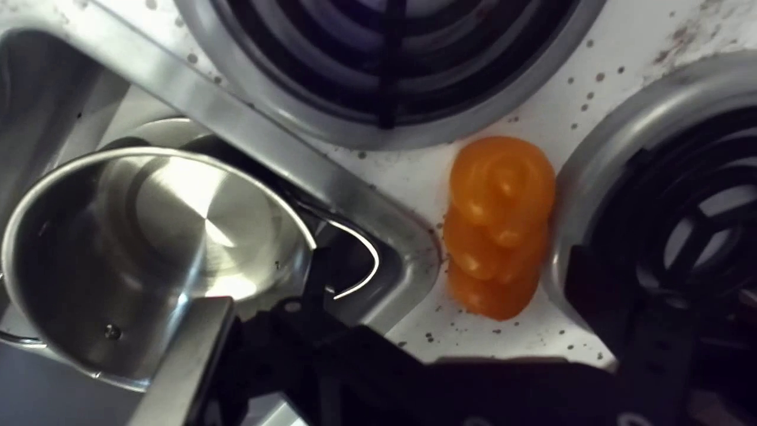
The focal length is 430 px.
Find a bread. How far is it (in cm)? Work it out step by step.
Position in the image: (497, 228)
Edge pixels: (444, 221), (548, 234)
Size in pixels = √((548 − 444)² + (234 − 221)²) = 105 px
Actual size ≈ 3.7 cm
Depth = focal length × actual size ÷ size in pixels = 430 × 3.7 ÷ 105 = 15.2 cm
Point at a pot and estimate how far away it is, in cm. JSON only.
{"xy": [159, 248], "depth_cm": 23.8}
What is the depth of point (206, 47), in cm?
12.7
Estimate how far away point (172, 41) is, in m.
0.131
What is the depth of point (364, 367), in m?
0.084
